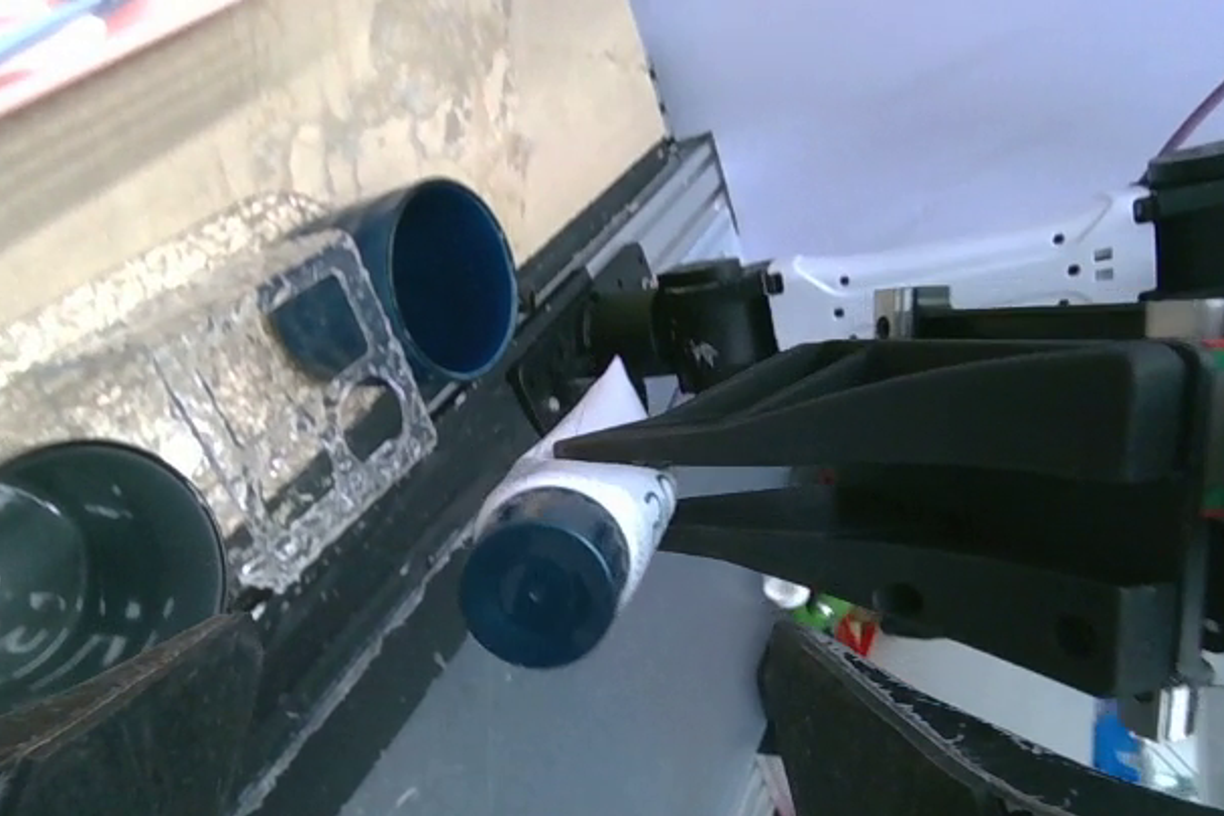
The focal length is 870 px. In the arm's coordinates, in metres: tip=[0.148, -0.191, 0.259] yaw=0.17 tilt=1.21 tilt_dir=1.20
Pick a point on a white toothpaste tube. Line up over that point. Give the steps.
White toothpaste tube: pixel (570, 526)
Spot straight below the gripper: (511, 632)
Gap right in the picture ~ -0.003 m
Gap up in the picture ~ 0.017 m
Picture right, in the arm's axes = (cos(yaw), sin(yaw)) = (cos(0.17), sin(0.17)) = (0.986, 0.169)
Picture up, in the arm's axes = (-sin(yaw), cos(yaw)) = (-0.169, 0.986)
Move = gap right * picture right + gap up * picture up = -0.003 * (0.986, 0.169) + 0.017 * (-0.169, 0.986) = (-0.006, 0.016) m
New position = tip + move = (0.148, -0.191) + (-0.006, 0.016) = (0.142, -0.175) m
Length of the move = sqrt((-0.006)**2 + 0.016**2) = 0.017 m
Lined up already (within 0.02 m)? 0.017 < 0.02, so yes
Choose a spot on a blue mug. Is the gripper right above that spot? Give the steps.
Blue mug: pixel (427, 233)
Spot straight below the gripper: (511, 632)
Gap right in the picture ~ 0.177 m (measured parallel to the ground, though from here the point appears left of the landing spot)
Gap up in the picture ~ 0.173 m
Picture right, in the arm's axes = (cos(yaw), sin(yaw)) = (cos(0.17), sin(0.17)) = (0.986, 0.169)
Picture up, in the arm's axes = (-sin(yaw), cos(yaw)) = (-0.169, 0.986)
Move = gap right * picture right + gap up * picture up = 0.177 * (0.986, 0.169) + 0.173 * (-0.169, 0.986) = (0.145, 0.200) m
New position = tip + move = (0.148, -0.191) + (0.145, 0.200) = (0.293, 0.009) m
Length of the move = sqrt(0.145**2 + 0.200**2) = 0.247 m
Lined up (within 0.02 m)? 0.247 >= 0.02, so no
